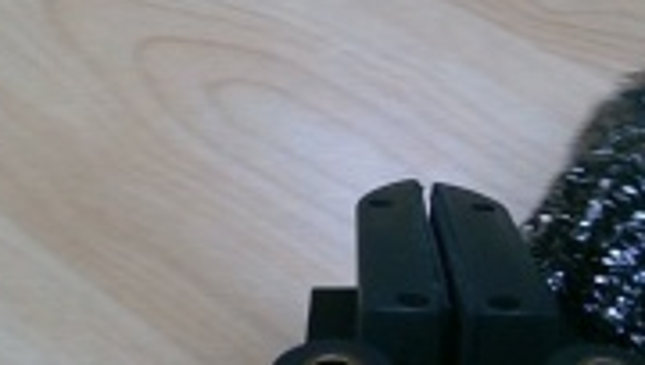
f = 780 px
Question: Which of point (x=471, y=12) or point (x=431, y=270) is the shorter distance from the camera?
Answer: point (x=431, y=270)

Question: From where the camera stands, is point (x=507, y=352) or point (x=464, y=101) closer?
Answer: point (x=507, y=352)

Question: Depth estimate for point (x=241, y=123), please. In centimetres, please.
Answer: 15.5

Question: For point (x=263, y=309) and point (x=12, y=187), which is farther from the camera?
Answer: point (x=12, y=187)

